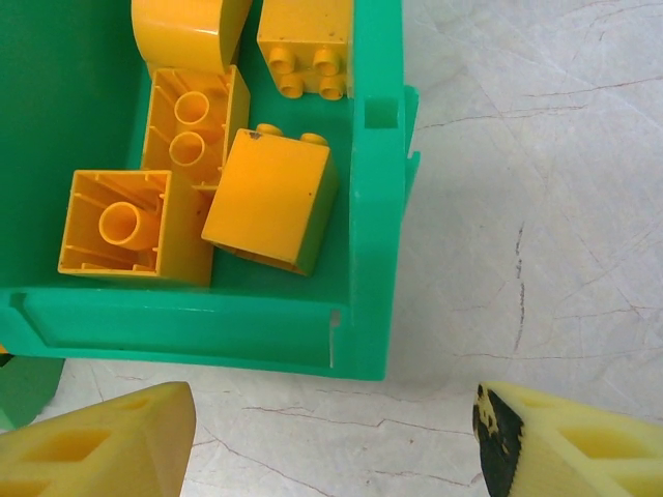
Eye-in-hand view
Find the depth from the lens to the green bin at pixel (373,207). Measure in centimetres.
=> 8.6 centimeters
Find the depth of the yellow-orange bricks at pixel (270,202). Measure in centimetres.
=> 12.5 centimeters
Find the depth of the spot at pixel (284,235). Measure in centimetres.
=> 12.3 centimeters
